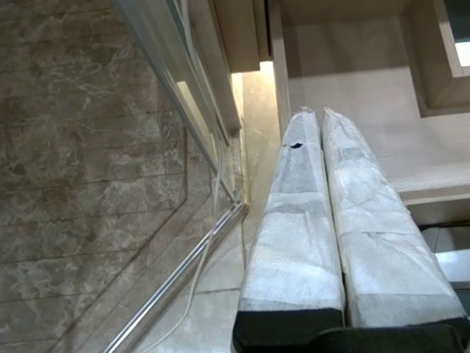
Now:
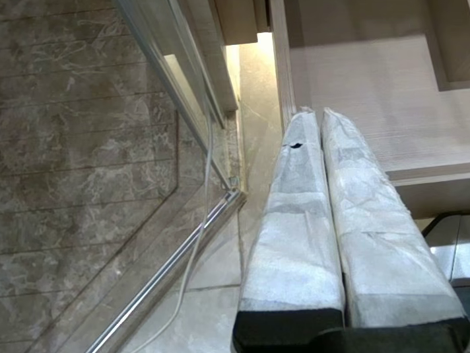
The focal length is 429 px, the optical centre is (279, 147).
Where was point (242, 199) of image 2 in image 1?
[245, 210]
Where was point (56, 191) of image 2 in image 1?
[75, 202]
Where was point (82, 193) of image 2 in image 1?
[99, 204]
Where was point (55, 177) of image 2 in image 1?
[74, 190]
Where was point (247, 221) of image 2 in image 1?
[250, 230]
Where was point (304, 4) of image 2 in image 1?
[302, 38]
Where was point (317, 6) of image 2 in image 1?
[313, 39]
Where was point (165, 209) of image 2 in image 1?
[175, 220]
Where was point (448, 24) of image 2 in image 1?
[428, 58]
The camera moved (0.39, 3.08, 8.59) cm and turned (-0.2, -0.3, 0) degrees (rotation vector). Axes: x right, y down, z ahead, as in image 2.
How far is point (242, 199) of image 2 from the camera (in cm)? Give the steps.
Match in image 1: (245, 210)
Lens distortion: small
Without the rotation = (245, 210) rotated by (0.2, 0.3, 0) degrees = (247, 208)
Shift in y = 208 - 199 = 9 px, too small to triangulate
Depth ~ 86.6 cm
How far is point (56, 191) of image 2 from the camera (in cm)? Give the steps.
Match in image 1: (75, 202)
Lens distortion: small
Without the rotation = (75, 202) rotated by (0.2, 0.3, 0) degrees = (78, 200)
Shift in x = 78 - 56 = 22 px
Pixels from centre = 78 - 279 = -201 px
Depth = (focal length * move right - pixels from centre * move ahead) / shift = (429 * 0.39 - (-201) * 8.59) / 22 = (167.31 - (-1726.59)) / 22 = 1893.9 / 22 = 86.1 cm
